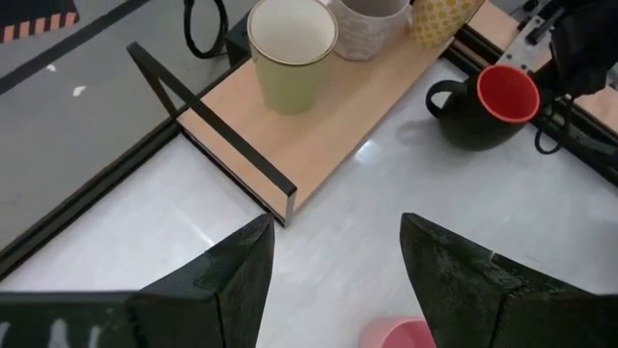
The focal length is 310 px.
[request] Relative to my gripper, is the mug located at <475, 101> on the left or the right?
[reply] Right.
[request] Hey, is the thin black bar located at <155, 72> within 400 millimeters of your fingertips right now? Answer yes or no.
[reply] Yes.
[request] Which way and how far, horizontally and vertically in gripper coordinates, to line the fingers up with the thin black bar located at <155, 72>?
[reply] 149 millimeters left and 48 millimeters up.
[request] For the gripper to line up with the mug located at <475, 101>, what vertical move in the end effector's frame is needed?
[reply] 9 millimeters up.
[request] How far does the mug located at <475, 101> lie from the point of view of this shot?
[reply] About 400 millimeters.
